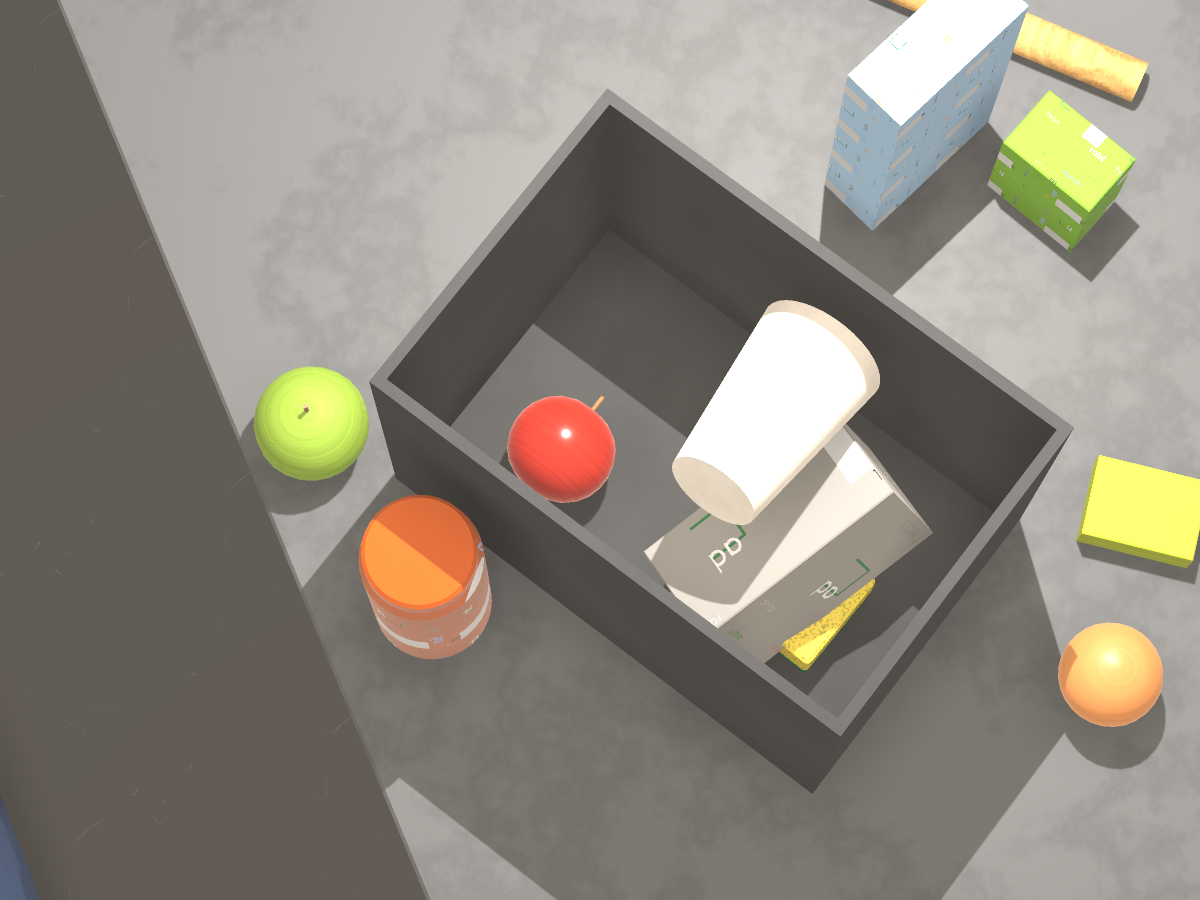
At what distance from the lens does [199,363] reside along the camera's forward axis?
249.7 cm

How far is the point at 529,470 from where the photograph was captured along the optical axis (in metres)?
1.804

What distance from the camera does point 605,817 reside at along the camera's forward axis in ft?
5.940

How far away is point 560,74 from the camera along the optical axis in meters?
1.915

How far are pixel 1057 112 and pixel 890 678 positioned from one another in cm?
35.7

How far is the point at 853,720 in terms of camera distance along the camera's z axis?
1.614 meters

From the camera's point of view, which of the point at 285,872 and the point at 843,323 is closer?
the point at 843,323

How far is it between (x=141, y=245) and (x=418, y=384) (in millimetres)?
855

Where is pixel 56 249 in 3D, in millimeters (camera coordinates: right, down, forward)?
(-426, -157, 2519)

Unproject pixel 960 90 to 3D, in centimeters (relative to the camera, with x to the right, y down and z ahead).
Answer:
(19.8, -19.7, 176.2)

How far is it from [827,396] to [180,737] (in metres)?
0.888

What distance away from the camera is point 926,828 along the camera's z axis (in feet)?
5.935

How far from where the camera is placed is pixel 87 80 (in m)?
2.551

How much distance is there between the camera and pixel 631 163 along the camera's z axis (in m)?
1.743

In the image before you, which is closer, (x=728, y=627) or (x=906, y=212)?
(x=728, y=627)

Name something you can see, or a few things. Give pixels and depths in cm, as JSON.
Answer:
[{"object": "jar", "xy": [426, 576], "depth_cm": 169.4}, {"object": "ball", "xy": [1110, 674], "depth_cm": 177.1}]

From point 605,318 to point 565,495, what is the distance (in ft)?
0.406

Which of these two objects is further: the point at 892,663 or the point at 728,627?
the point at 728,627
